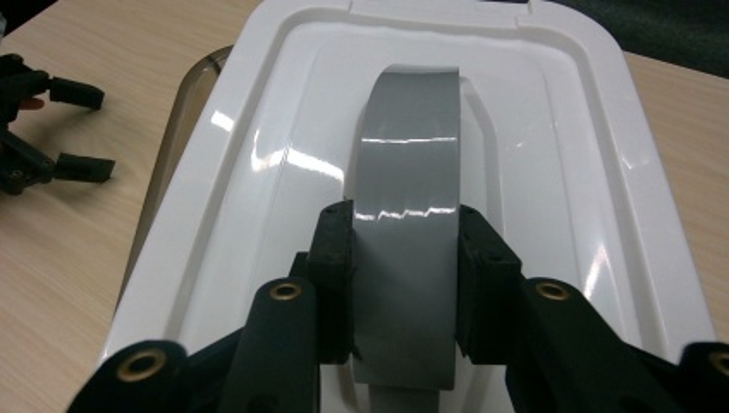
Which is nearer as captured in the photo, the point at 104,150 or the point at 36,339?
the point at 36,339

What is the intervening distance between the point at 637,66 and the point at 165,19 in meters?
0.527

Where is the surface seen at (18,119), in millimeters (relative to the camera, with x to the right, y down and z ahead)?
(-351, -88, 378)

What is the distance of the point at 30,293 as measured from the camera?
11.32 inches

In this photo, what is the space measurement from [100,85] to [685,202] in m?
0.566

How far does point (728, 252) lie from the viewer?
0.280 m

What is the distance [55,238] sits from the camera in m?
0.310

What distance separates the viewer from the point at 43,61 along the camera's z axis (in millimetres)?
419

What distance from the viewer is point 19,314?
28.0 cm

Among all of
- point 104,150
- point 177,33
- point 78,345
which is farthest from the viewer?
point 177,33

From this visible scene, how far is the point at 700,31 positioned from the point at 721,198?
1.479 meters

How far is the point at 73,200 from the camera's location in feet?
1.074

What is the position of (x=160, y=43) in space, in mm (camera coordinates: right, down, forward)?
(-232, -185, 424)

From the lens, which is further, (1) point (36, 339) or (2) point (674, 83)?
(2) point (674, 83)

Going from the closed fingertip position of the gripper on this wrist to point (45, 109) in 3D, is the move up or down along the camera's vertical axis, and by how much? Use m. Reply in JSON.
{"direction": "up", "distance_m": 0.106}

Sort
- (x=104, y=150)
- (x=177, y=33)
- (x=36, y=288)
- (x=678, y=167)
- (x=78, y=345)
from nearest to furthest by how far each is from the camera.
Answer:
(x=78, y=345) → (x=36, y=288) → (x=678, y=167) → (x=104, y=150) → (x=177, y=33)

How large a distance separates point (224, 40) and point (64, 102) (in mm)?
171

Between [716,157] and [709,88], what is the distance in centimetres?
8.6

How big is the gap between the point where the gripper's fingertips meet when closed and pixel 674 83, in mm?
411

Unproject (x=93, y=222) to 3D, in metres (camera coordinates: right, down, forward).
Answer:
(-0.230, 0.014, 0.316)

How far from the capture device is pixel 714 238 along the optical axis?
28.6 cm

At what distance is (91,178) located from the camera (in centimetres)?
32.1

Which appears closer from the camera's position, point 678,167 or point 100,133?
point 678,167

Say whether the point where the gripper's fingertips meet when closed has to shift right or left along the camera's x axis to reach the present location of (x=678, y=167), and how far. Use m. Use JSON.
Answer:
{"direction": "right", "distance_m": 0.261}

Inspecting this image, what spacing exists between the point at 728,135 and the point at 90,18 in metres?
0.692

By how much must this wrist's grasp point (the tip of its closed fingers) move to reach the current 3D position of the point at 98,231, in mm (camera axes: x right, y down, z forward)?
(-231, 15, 199)

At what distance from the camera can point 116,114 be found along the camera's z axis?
0.375 metres
